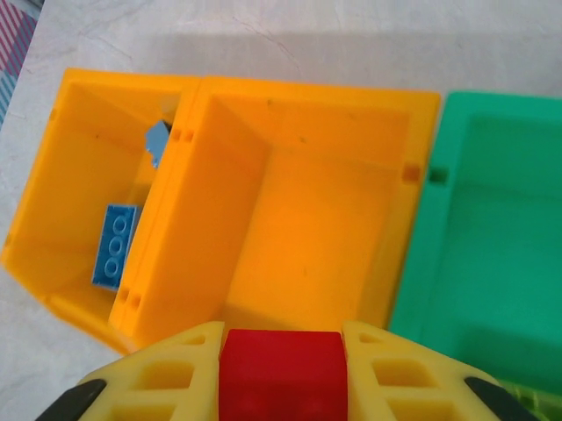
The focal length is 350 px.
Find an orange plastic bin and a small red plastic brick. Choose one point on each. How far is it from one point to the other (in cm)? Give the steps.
Orange plastic bin: pixel (168, 202), depth: about 17.7 cm
Small red plastic brick: pixel (281, 378), depth: about 6.7 cm
Offset in the image plane: about 6.8 cm
Depth offset = 17.7 - 6.7 = 11.0 cm
Total distance = sqrt(offset in the image plane^2 + depth offset^2) = sqrt(6.8^2 + 11.0^2) = 12.9 cm
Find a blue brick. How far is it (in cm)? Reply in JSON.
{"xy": [156, 143], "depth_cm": 25.0}
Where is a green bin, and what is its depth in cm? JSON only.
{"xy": [492, 246], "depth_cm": 18.2}
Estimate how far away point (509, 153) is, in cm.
14.4
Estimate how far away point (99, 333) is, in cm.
22.8
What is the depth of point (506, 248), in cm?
18.0
